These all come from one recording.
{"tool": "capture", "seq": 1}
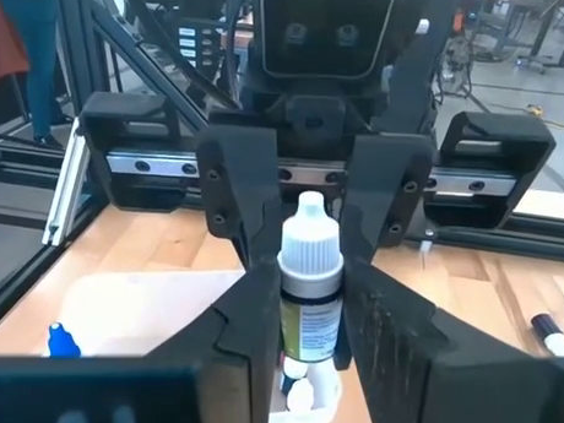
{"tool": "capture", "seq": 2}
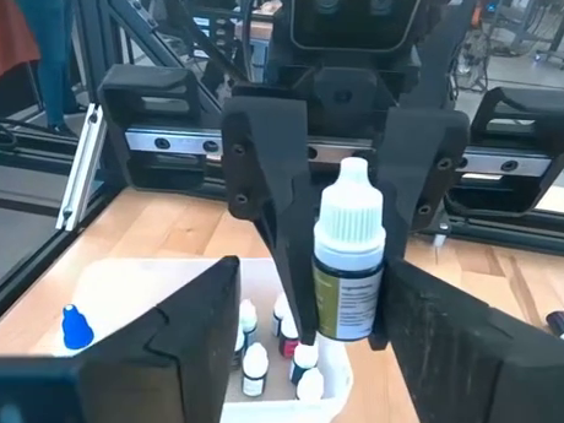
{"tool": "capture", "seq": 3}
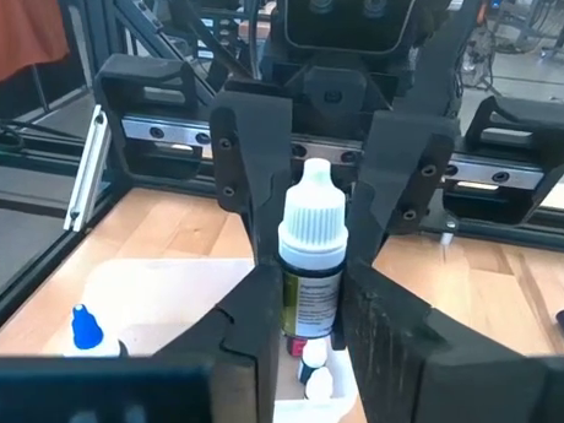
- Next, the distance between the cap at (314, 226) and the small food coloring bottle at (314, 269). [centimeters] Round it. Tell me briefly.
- roughly 1 centimeter
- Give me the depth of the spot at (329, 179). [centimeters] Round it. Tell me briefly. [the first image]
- Somewhere near 17 centimeters.
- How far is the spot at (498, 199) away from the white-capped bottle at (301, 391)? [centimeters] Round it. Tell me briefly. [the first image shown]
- Just about 18 centimeters.
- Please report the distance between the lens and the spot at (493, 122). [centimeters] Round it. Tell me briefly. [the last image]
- Estimated at 15 centimeters.
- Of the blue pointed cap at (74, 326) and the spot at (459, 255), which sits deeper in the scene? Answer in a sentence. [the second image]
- The spot at (459, 255) sits farther back.
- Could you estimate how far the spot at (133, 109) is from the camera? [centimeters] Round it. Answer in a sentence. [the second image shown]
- That's 16 centimeters.
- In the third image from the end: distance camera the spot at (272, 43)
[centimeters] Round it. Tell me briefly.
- Roughly 15 centimeters from the viewpoint.
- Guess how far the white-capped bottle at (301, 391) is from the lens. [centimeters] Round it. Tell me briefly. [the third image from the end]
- Depth: 27 centimeters.
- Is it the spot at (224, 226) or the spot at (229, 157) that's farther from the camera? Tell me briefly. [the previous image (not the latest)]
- The spot at (224, 226).
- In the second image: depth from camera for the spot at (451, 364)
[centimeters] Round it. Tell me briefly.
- 7 centimeters or so.
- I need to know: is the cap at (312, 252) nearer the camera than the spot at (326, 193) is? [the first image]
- Yes.
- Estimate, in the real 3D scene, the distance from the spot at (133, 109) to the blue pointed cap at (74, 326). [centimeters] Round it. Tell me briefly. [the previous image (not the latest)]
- Around 12 centimeters.
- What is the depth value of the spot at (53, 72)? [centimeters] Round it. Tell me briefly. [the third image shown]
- 263 centimeters or so.
